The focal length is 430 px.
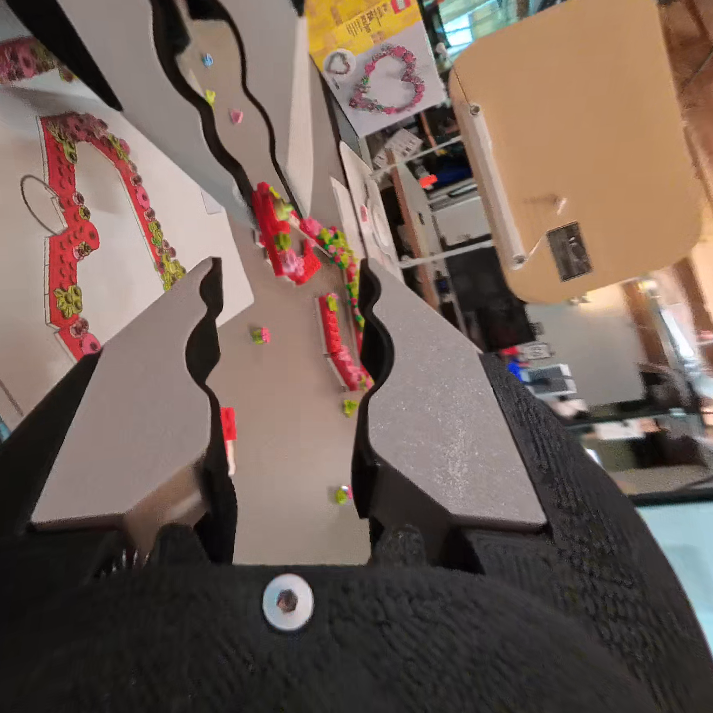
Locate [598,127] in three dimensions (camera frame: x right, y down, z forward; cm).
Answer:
(28.7, -28.1, 54.2)

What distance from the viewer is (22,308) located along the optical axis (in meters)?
0.13

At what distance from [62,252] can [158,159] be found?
8.7cm

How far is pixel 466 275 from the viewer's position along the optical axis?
2.89 metres

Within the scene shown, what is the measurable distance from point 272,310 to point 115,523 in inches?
9.49

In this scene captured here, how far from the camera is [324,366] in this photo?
0.36 metres

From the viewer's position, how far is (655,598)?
65 millimetres

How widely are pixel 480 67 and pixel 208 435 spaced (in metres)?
0.59

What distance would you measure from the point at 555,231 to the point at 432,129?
430.9 centimetres

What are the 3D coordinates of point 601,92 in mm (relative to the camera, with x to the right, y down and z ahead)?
(285, -318, 528)

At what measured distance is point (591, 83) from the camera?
524 millimetres

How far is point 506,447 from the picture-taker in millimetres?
80

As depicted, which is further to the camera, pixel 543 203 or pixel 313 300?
pixel 543 203

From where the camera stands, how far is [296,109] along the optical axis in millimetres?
130

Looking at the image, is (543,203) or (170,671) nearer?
(170,671)

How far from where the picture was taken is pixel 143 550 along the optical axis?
6.6 centimetres

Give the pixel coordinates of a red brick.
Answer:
[229,421]

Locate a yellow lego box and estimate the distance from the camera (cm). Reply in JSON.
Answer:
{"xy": [368, 7], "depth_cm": 47.7}

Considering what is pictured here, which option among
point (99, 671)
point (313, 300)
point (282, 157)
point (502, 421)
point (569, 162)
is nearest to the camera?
point (99, 671)
